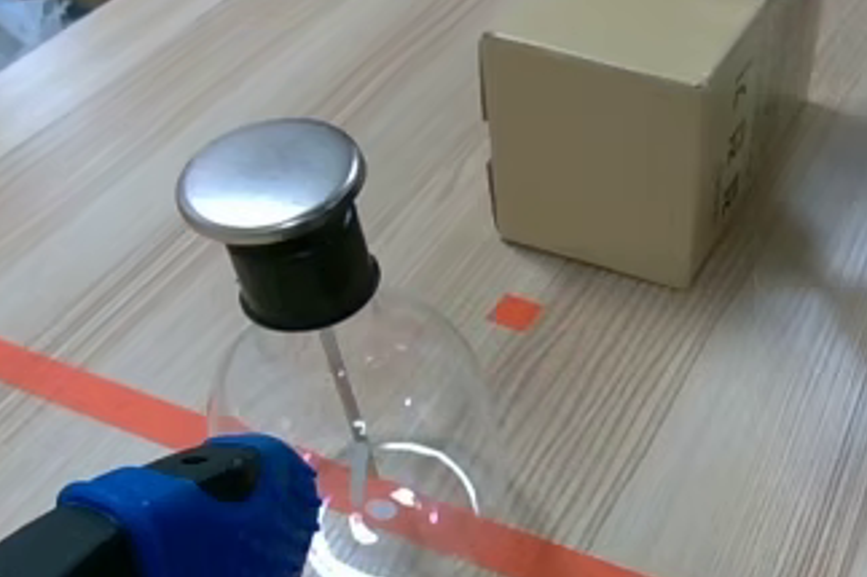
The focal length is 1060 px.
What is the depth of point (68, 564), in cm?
8.4
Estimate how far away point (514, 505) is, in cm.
39.5
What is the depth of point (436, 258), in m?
0.491
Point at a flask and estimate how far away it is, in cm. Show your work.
Location: (342, 369)
Endpoints: (210, 425), (426, 305)
Size in pixels = √((426 − 210)² + (425 − 305)²) = 247 px
Real size ≈ 7.6 cm
Distance = focal length × real size / size in pixels = 1060 × 7.6 / 247 = 32.6 cm
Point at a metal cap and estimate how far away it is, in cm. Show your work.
Location: (269, 181)
Endpoints: (178, 205), (363, 159)
Size in pixels = √((363 − 178)² + (205 − 159)²) = 191 px
Real size ≈ 4.9 cm
Distance = focal length × real size / size in pixels = 1060 × 4.9 / 191 = 27.2 cm
